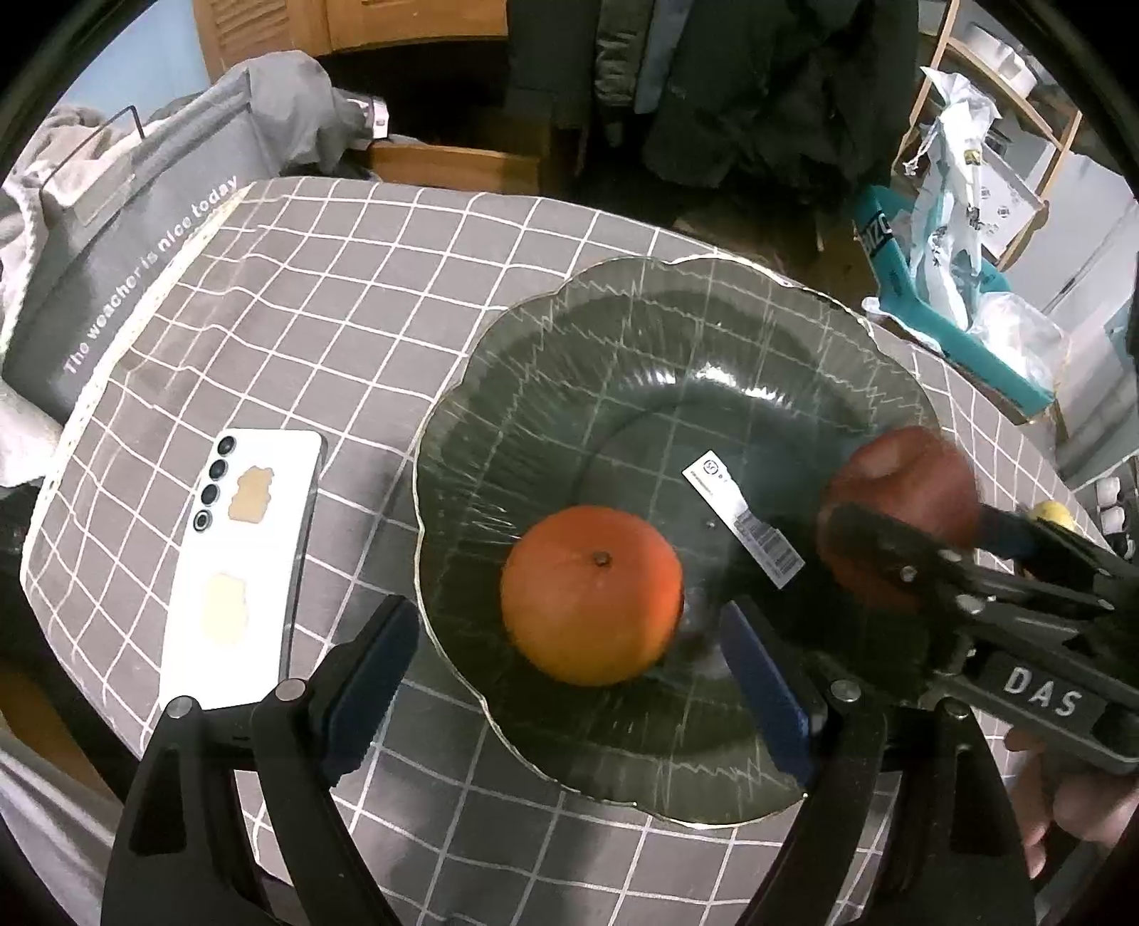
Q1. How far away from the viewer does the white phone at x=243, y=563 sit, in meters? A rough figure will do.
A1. 0.16

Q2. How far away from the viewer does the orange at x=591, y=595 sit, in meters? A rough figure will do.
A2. 0.13

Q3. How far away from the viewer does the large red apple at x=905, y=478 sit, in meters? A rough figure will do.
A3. 0.11

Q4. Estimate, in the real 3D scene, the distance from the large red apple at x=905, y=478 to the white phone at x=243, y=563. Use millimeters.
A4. 268

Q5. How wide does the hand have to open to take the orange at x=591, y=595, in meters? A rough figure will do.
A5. 0.06

